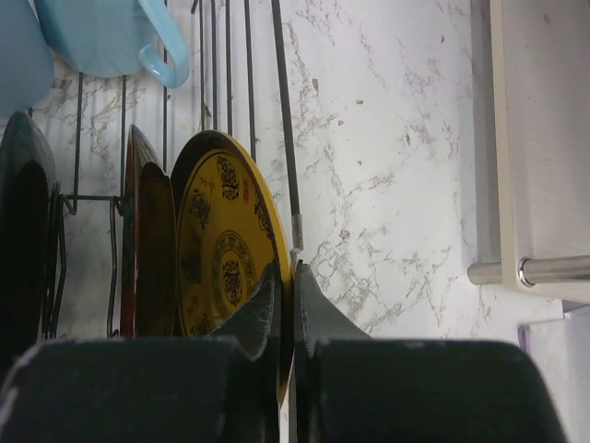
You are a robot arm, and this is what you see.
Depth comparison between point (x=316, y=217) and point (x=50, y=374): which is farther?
point (x=316, y=217)
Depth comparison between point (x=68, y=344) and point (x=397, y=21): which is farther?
point (x=397, y=21)
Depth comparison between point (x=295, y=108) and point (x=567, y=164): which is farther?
point (x=567, y=164)
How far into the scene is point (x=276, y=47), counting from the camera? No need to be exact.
37 cm or so.
